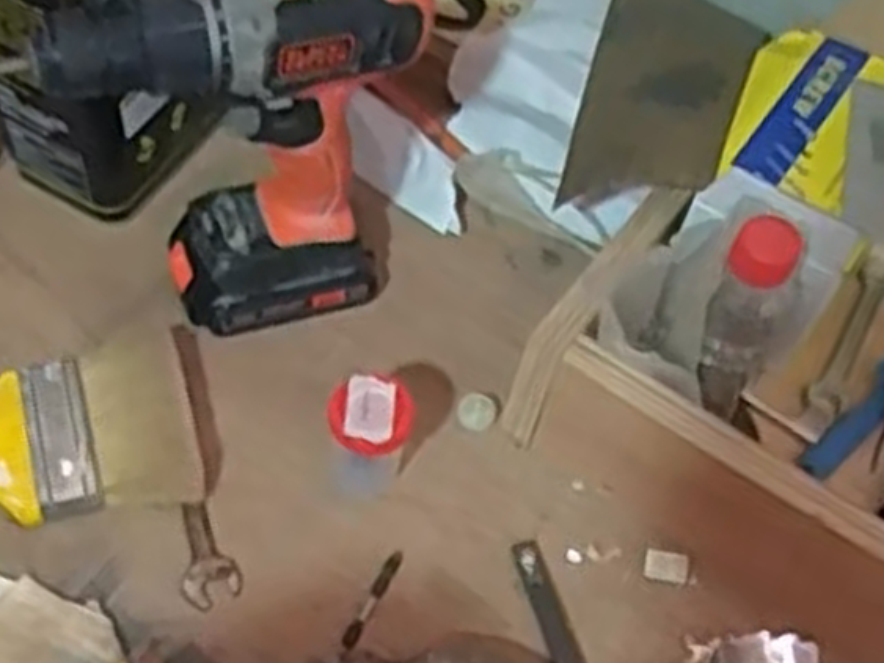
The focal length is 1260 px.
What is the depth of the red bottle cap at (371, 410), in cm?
64.6
